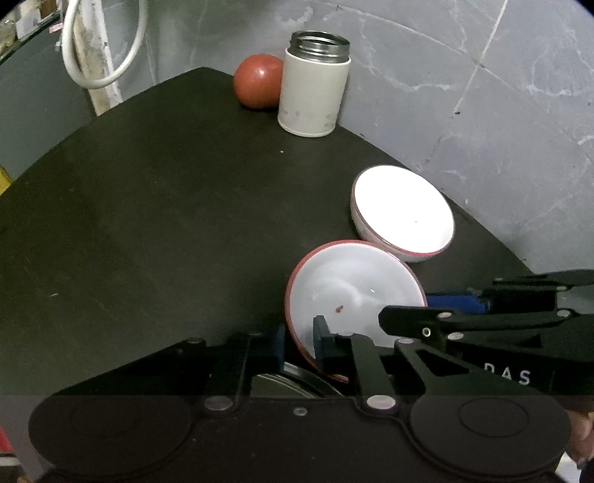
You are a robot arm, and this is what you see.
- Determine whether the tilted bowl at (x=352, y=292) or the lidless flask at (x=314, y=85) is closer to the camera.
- The tilted bowl
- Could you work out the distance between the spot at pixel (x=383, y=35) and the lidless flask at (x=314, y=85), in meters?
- About 0.088 m
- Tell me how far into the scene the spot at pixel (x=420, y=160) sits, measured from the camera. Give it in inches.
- About 10.6 in
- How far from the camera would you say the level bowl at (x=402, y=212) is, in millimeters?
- About 199 mm
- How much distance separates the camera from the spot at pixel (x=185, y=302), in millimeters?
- About 179 mm
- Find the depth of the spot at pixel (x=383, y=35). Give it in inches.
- About 7.6 in
